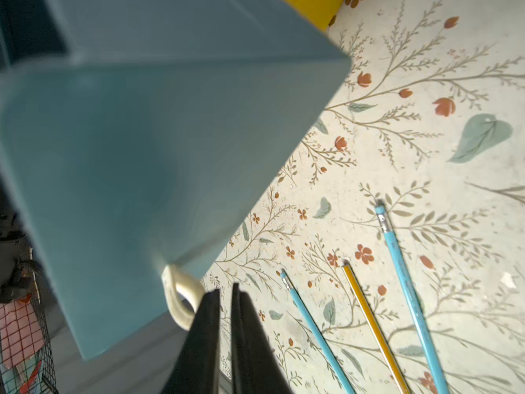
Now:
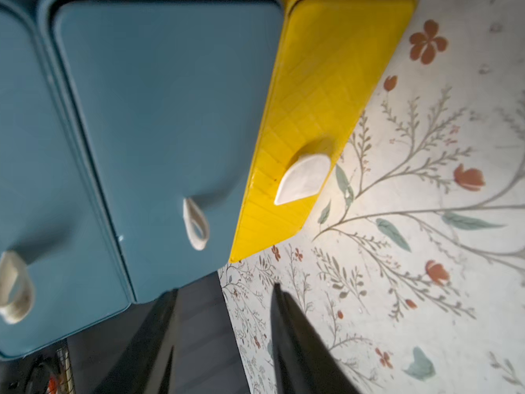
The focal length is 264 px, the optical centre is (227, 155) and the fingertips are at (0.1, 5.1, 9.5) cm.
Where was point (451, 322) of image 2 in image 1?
[344, 172]
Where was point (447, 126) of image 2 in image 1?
[358, 48]
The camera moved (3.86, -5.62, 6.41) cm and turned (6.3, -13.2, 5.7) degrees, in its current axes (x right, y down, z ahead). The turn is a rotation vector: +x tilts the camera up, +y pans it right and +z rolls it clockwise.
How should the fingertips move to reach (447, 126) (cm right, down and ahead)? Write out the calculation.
In image 1: (358, 48)
Lens distortion: small, but non-square pixels can throw off triangulation
Estimated depth: about 12.2 cm
Right of the camera = (x - centre x) * depth / focal length = (447 - 227) * 12.2 / 264 = 10.2 cm
Down from the camera = (y - centre y) * depth / focal length = (126 - 155) * 12.2 / 264 = -1.3 cm
Offset = (right, down, depth) - fingertips = (10.2, -1.3, 12.2) - (0.1, 5.1, 9.5) = (10.1, -6.4, 2.7) cm
Would closing now pinch that exact spot? no
